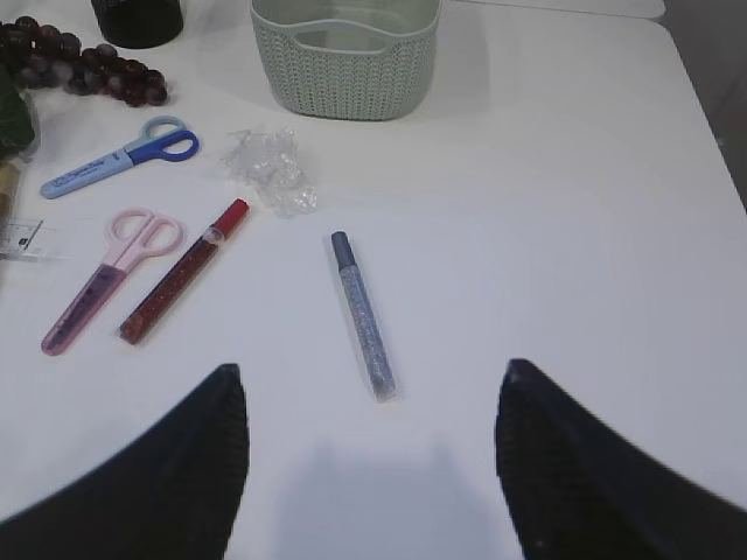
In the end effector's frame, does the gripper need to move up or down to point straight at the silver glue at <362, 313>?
Go down.
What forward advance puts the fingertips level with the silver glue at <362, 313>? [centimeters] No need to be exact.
23 cm or so.
